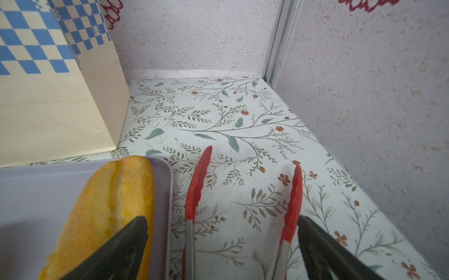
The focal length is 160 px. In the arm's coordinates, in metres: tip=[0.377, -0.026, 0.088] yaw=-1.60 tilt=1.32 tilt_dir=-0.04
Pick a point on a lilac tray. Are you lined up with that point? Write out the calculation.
Lilac tray: pixel (39, 190)
Going straight down, the gripper lands at: (217, 262)
Gap right in the picture ≈ -0.202 m
Gap up in the picture ≈ 0.059 m
Picture right, in the arm's axes = (cos(yaw), sin(yaw)) = (cos(-1.60), sin(-1.60)) = (-0.029, -1.000)
Picture up, in the arm's axes = (-sin(yaw), cos(yaw)) = (1.000, -0.029)
Move = gap right × picture right + gap up × picture up = -0.202 × (-0.029, -1.000) + 0.059 × (1.000, -0.029) = (0.065, 0.200) m
Goal = tip + move = (0.377, -0.026) + (0.065, 0.200) = (0.442, 0.174) m
Distance to move = √(0.065² + 0.200²) = 0.210 m
Lined up (within 0.02 m)? 0.210 ≥ 0.02, so no
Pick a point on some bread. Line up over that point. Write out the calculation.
Bread: pixel (116, 197)
Going straight down, the gripper lands at: (217, 262)
Gap right in the picture ≈ -0.086 m
Gap up in the picture ≈ 0.030 m
Picture right, in the arm's axes = (cos(yaw), sin(yaw)) = (cos(-1.60), sin(-1.60)) = (-0.029, -1.000)
Picture up, in the arm's axes = (-sin(yaw), cos(yaw)) = (1.000, -0.029)
Move = gap right × picture right + gap up × picture up = -0.086 × (-0.029, -1.000) + 0.030 × (1.000, -0.029) = (0.032, 0.085) m
Goal = tip + move = (0.377, -0.026) + (0.032, 0.085) = (0.409, 0.059) m
Distance to move = √(0.032² + 0.085²) = 0.091 m
Lined up before the move (within 0.02 m)? 0.091 ≥ 0.02, so no
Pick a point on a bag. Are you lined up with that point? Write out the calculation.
Bag: pixel (64, 92)
Going straight down, the gripper lands at: (217, 262)
Gap right in the picture ≈ -0.171 m
Gap up in the picture ≈ 0.121 m
Picture right, in the arm's axes = (cos(yaw), sin(yaw)) = (cos(-1.60), sin(-1.60)) = (-0.029, -1.000)
Picture up, in the arm's axes = (-sin(yaw), cos(yaw)) = (1.000, -0.029)
Move = gap right × picture right + gap up × picture up = -0.171 × (-0.029, -1.000) + 0.121 × (1.000, -0.029) = (0.126, 0.167) m
Goal = tip + move = (0.377, -0.026) + (0.126, 0.167) = (0.503, 0.141) m
Distance to move = √(0.126² + 0.167²) = 0.209 m
Lined up (within 0.02 m)? 0.209 ≥ 0.02, so no
